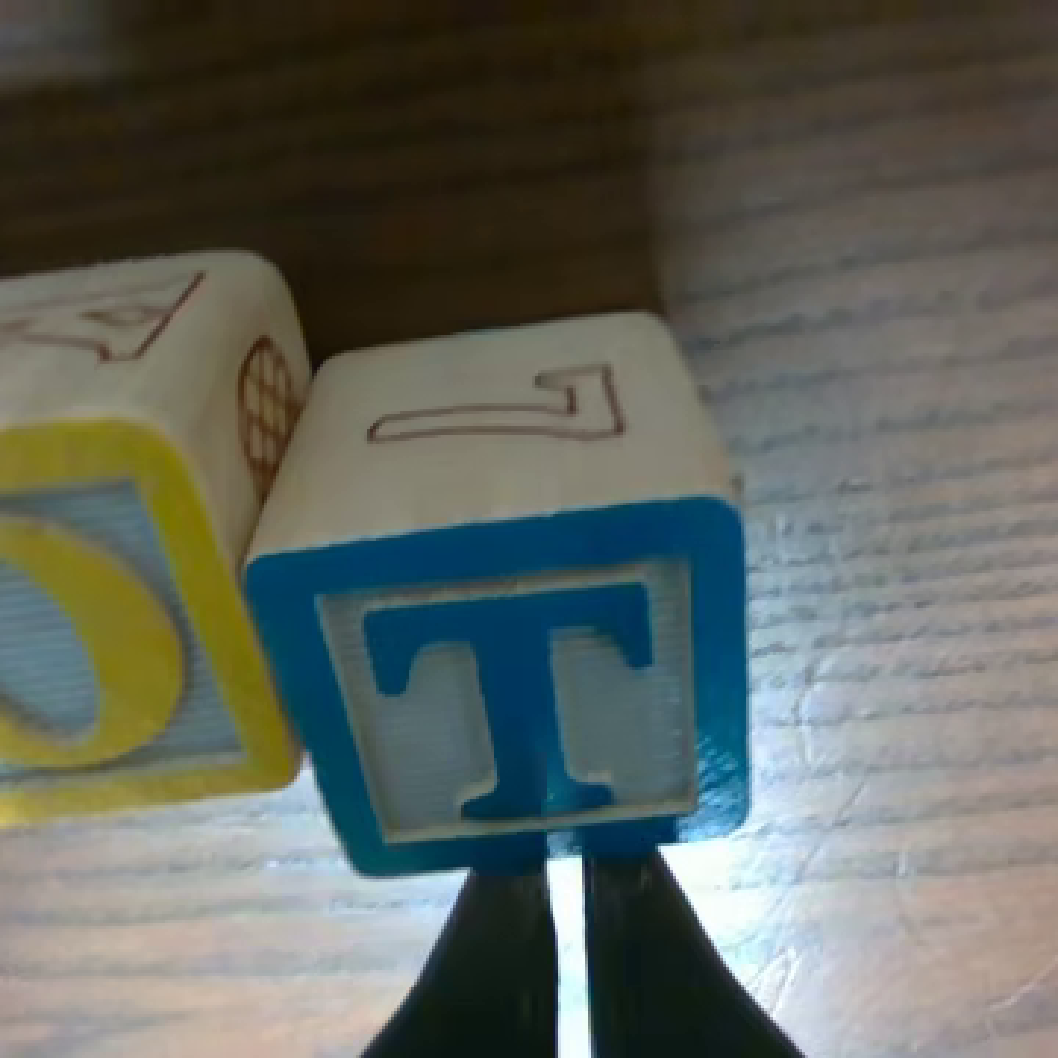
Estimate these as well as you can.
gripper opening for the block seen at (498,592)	0.029 m
